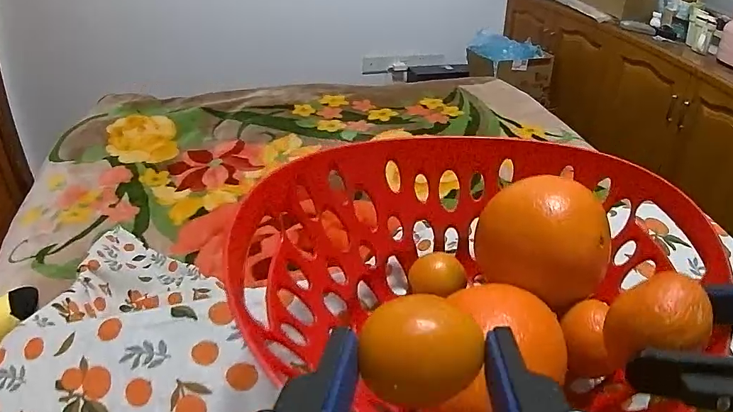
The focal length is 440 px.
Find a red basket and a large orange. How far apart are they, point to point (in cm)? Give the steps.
Red basket: pixel (287, 317), depth ≈ 19.4 cm
Large orange: pixel (543, 239), depth ≈ 21.6 cm
Offset across the image ≈ 12.9 cm
Depth offset = 21.6 - 19.4 = 2.2 cm
Total distance = √(offset across the image² + depth offset²) = √(12.9² + 2.2²) = 13.1 cm
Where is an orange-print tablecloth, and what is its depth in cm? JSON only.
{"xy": [96, 395], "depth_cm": 20.0}
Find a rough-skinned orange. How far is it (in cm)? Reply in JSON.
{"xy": [660, 310], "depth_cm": 13.8}
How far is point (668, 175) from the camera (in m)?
1.370
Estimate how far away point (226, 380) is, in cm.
22.9
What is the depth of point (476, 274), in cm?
30.5
